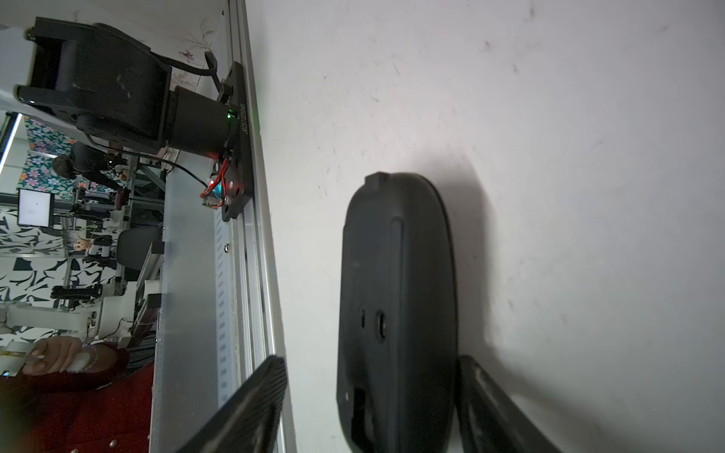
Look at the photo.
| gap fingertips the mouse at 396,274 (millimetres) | 38 |
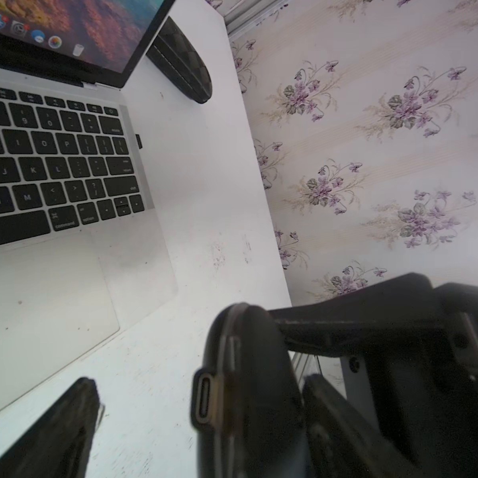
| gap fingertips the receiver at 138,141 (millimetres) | 259 |
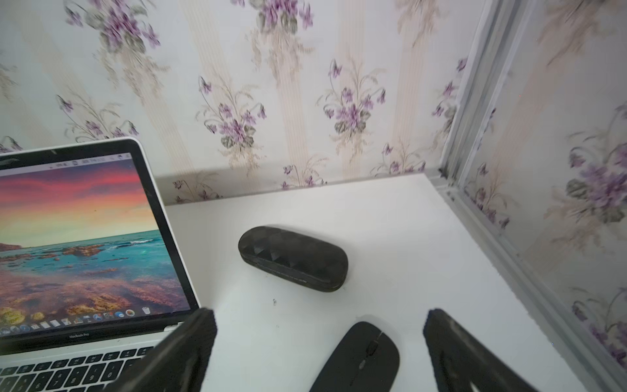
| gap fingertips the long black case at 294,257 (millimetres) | 193 |
